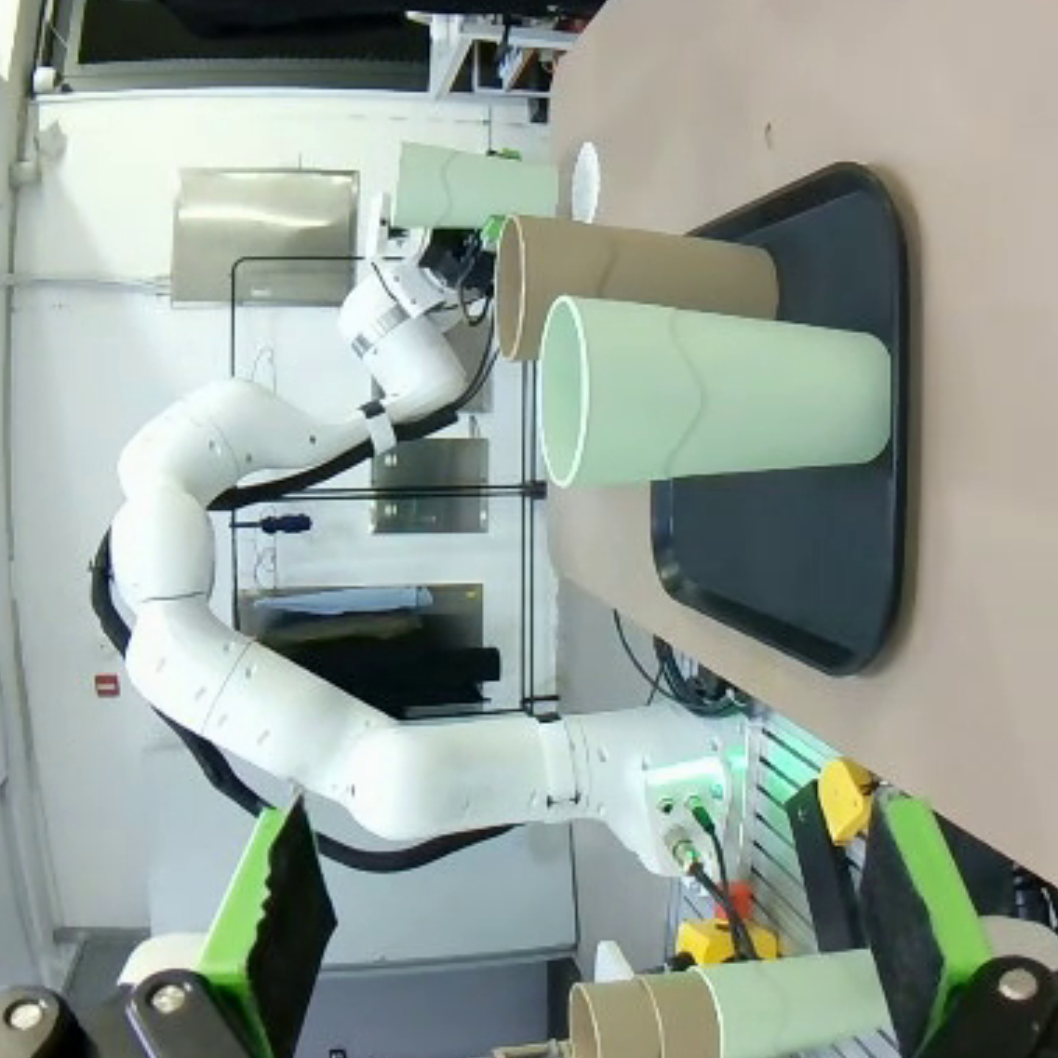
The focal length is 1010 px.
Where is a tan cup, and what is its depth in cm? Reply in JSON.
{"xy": [551, 258], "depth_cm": 53.8}
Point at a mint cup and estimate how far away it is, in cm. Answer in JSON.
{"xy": [657, 392], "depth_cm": 42.4}
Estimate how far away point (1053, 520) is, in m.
0.363
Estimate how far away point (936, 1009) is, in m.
0.101
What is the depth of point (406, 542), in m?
4.226
